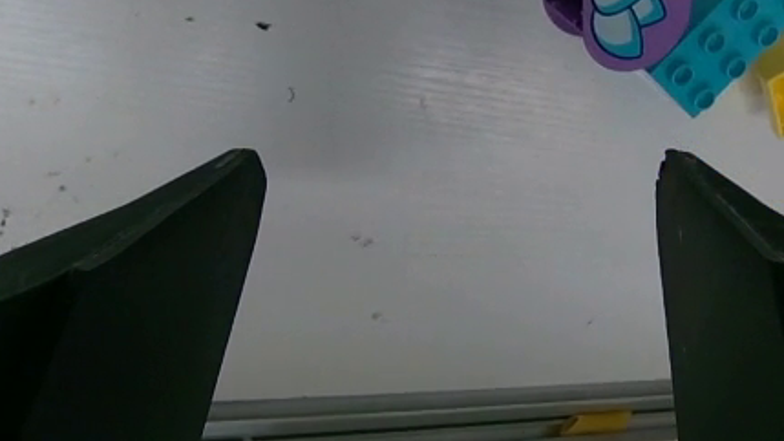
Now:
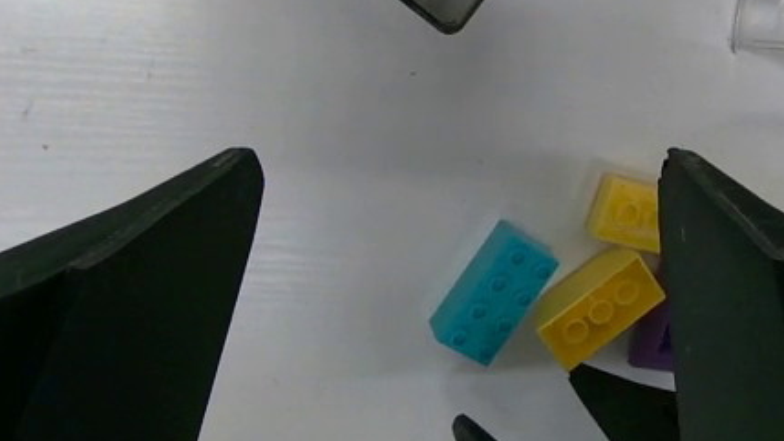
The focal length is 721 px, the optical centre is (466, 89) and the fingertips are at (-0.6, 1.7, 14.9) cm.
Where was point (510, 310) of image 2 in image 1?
[747, 48]
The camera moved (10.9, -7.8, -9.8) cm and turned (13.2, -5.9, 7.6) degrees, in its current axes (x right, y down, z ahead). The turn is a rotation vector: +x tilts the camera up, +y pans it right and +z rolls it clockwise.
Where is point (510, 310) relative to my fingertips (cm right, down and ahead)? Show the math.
In image 1: (747, 48)
Lens distortion: small
Corrected for the turn = (747, 48) rotated by (-13.2, 5.9, -7.6) degrees = (842, 173)
Shift in x = 842 - 510 = 332 px
Pixels from centre = 842 - 466 = 376 px
Depth = (focal length * move right - pixels from centre * move ahead) / shift = (721 * 10.9 - 376 * (-9.8)) / 332 = (7858.9 - (-3684.8)) / 332 = 11543.7 / 332 = 34.8 cm
Right of the camera = (x - centre x) * depth / focal length = (510 - 466) * 34.8 / 721 = 2.1 cm
Down from the camera = (y - centre y) * depth / focal length = (310 - 89) * 34.8 / 721 = 10.7 cm
From the fingertips = (right, down, depth) - fingertips = (2.1, 10.7, 34.8) - (-0.6, 1.7, 14.9) = (2.7, 9.0, 19.9) cm
Would closing now pinch that exact spot? no
